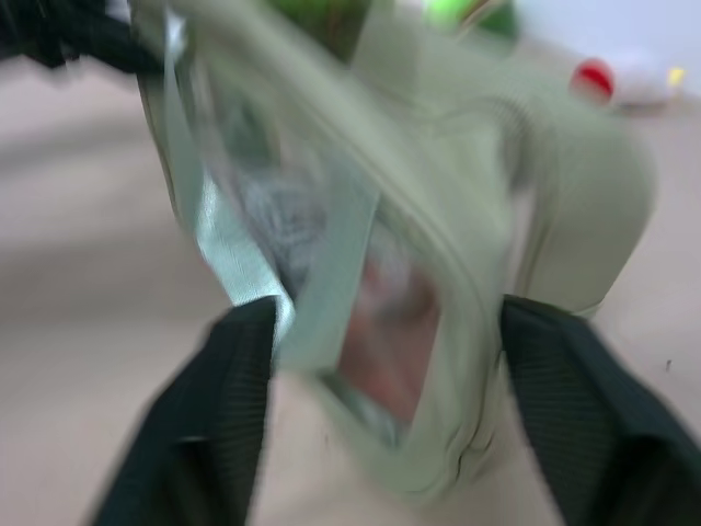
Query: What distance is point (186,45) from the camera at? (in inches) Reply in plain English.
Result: Point (186,45) lies at roughly 6.9 in from the camera.
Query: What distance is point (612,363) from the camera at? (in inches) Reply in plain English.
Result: Point (612,363) lies at roughly 2.7 in from the camera.
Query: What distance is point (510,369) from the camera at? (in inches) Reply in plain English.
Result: Point (510,369) lies at roughly 3.4 in from the camera.
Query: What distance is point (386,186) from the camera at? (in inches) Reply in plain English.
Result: Point (386,186) lies at roughly 3.6 in from the camera.
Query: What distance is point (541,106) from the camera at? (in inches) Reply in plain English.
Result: Point (541,106) lies at roughly 4.3 in from the camera.
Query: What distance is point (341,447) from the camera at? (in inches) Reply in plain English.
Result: Point (341,447) lies at roughly 7.6 in from the camera.
